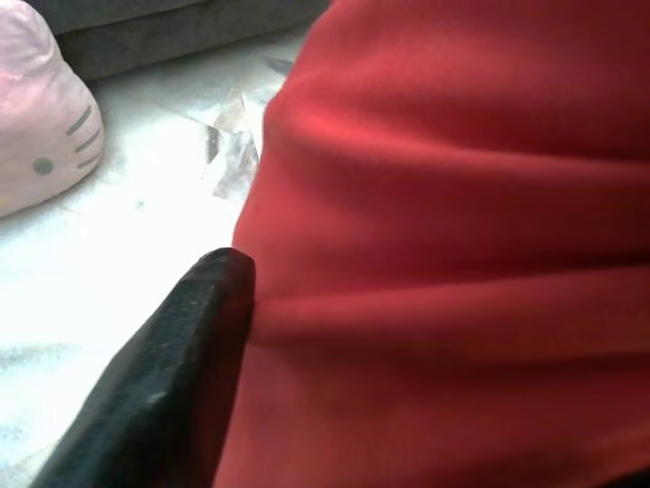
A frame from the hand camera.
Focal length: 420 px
<question>which is nearer, the spot at pixel <27, 56> or the red fabric seen at <457, 223>
Use a full sentence.</question>
<answer>Weighing the spot at pixel <27, 56> against the red fabric seen at <457, 223> for camera distance, the nearer is the red fabric seen at <457, 223>.</answer>
<question>What's the length of the vector from the spot at pixel <606, 35> to the spot at pixel <104, 137>? Use a full sentence.</question>
<answer>The spot at pixel <606, 35> and the spot at pixel <104, 137> sit about 94 centimetres from each other.</answer>
<question>What distance separates the spot at pixel <77, 312> from the red fabric seen at <457, 223>? Use a full sentence.</question>
<answer>The distance of the spot at pixel <77, 312> from the red fabric seen at <457, 223> is about 85 centimetres.</answer>
<question>is the camera less than 100 centimetres away from the spot at pixel <104, 137>
(yes/no)</question>
<answer>Yes</answer>
<question>Is the spot at pixel <606, 35> farther from the camera than the spot at pixel <77, 312>, or is it the other way around? Use a full sentence.</question>
<answer>Measured from the camera, the farther of the spot at pixel <606, 35> and the spot at pixel <77, 312> is the spot at pixel <77, 312>.</answer>
<question>Is the spot at pixel <322, 249> nearer the camera than the spot at pixel <124, 187>, or is it the reverse? Use a full sentence.</question>
<answer>Of the spot at pixel <322, 249> and the spot at pixel <124, 187>, nearest the camera position is the spot at pixel <322, 249>.</answer>
<question>distance the spot at pixel <27, 56> and the spot at pixel <322, 249>
Use a full sentence.</question>
<answer>The real-world distance between the spot at pixel <27, 56> and the spot at pixel <322, 249> is approximately 78 centimetres.</answer>
